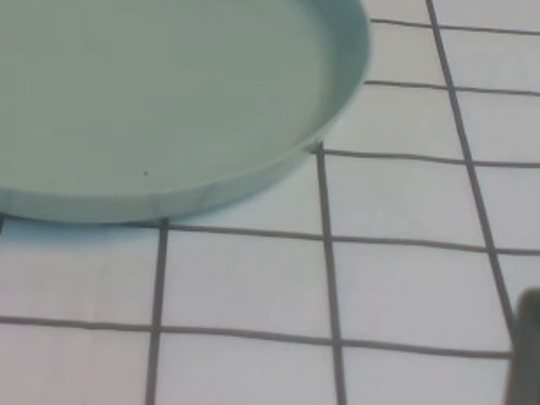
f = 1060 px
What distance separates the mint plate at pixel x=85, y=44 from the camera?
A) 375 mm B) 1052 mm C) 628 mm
A
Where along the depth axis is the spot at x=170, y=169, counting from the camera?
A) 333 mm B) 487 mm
A
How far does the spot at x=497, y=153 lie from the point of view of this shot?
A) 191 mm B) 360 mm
B
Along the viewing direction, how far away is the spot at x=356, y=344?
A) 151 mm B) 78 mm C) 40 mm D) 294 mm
D
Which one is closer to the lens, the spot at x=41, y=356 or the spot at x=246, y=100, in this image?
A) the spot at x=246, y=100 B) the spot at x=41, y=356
B
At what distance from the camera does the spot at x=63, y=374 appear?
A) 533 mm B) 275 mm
B
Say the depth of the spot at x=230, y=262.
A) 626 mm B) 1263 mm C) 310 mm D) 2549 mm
C
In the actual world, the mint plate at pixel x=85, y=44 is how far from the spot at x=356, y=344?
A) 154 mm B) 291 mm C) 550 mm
A
